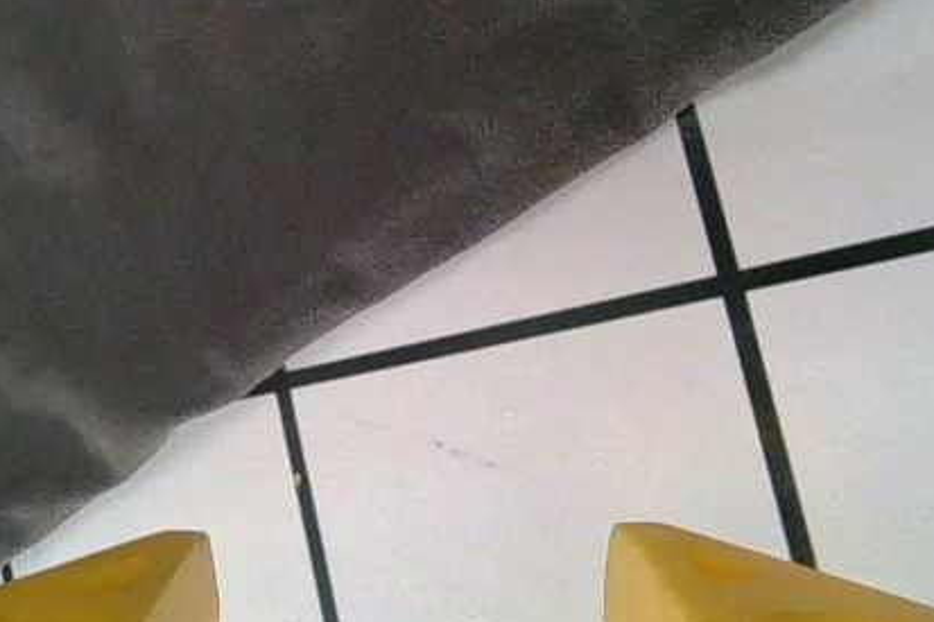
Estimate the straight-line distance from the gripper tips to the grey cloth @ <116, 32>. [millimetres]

175 mm

